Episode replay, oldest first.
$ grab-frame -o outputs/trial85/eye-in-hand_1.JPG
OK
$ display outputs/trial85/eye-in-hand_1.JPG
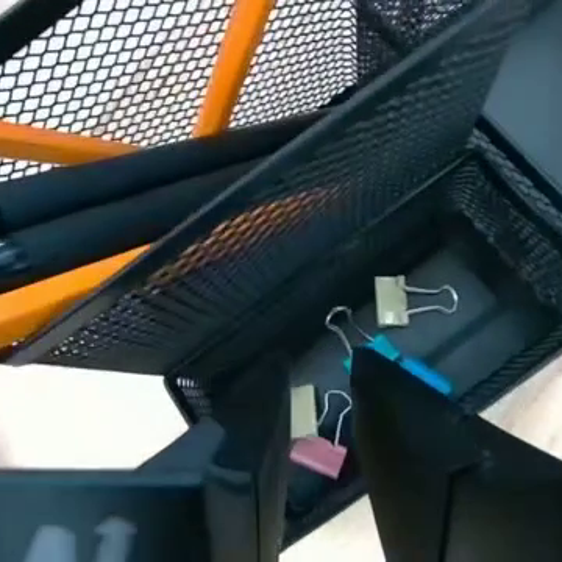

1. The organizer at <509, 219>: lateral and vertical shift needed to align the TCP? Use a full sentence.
The alignment correction needed for the organizer at <509, 219> in the gripper's frame is 51 mm right and 26 mm up.
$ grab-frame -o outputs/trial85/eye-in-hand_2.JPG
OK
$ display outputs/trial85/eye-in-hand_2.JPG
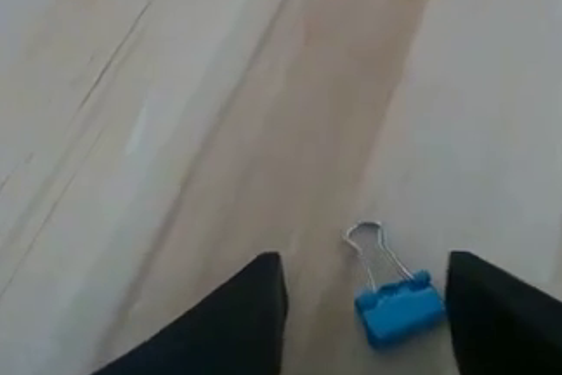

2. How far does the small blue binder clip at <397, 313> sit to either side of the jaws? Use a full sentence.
The left/right displacement of the small blue binder clip at <397, 313> relative to the tool tip is 4 mm right.
